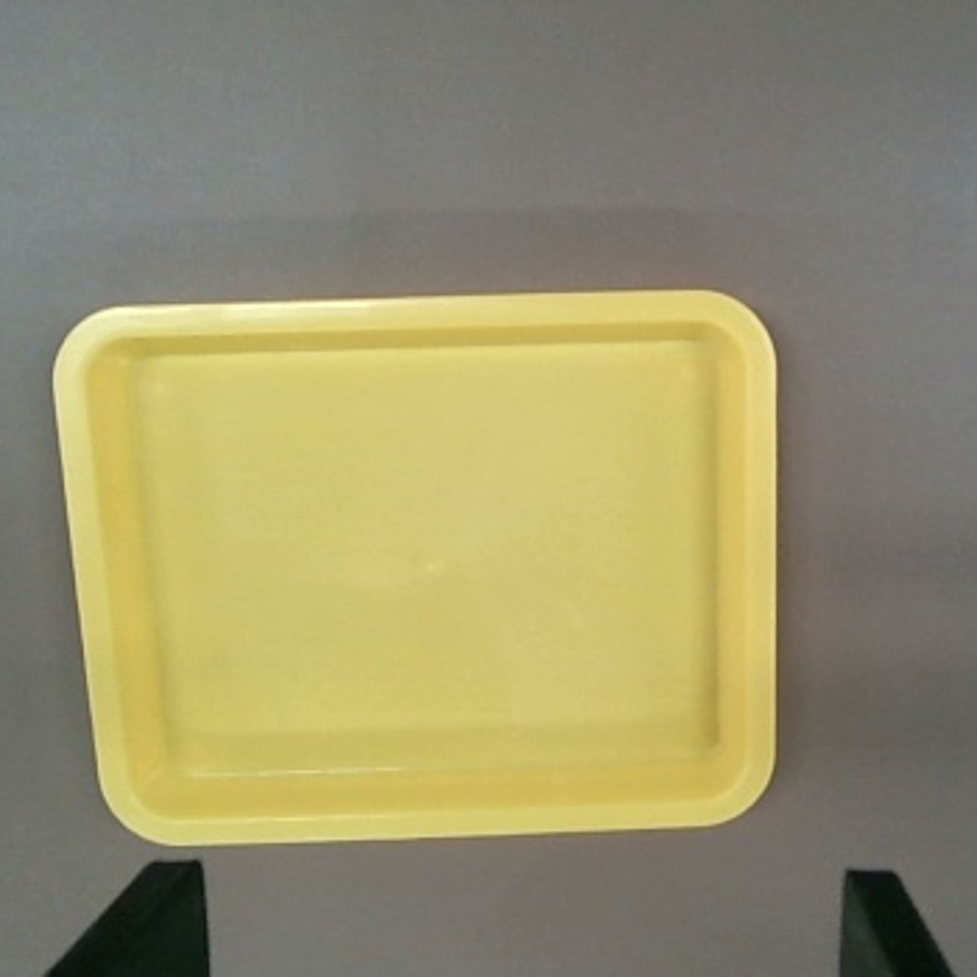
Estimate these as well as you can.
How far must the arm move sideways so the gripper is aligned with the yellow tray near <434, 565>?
7.2 cm to the left
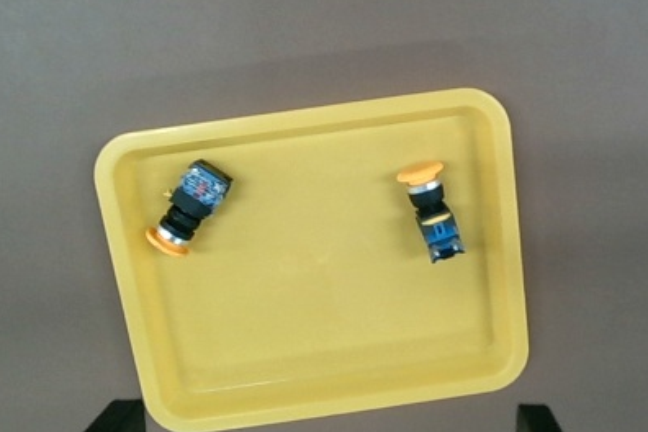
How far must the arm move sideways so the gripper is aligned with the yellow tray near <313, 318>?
4.5 cm to the left
